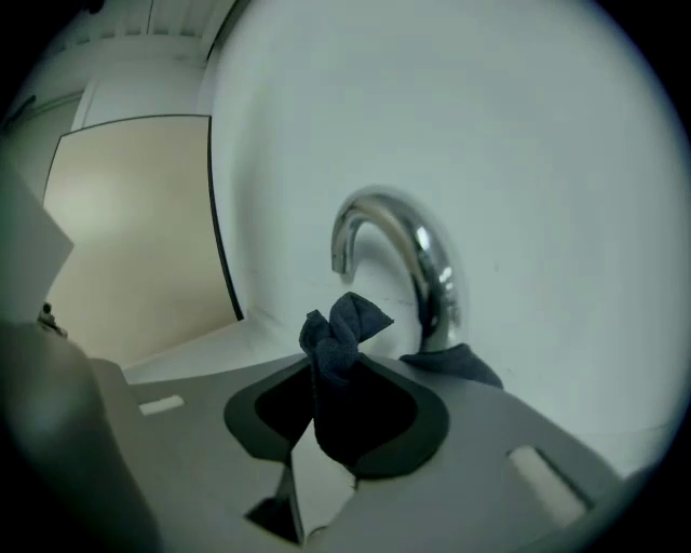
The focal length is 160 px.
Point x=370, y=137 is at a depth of 5 inches.
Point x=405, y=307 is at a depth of 6 inches.
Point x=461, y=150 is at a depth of 3 inches.
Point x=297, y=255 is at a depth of 10 inches.
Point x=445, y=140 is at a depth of 4 inches.
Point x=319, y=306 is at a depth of 10 inches.
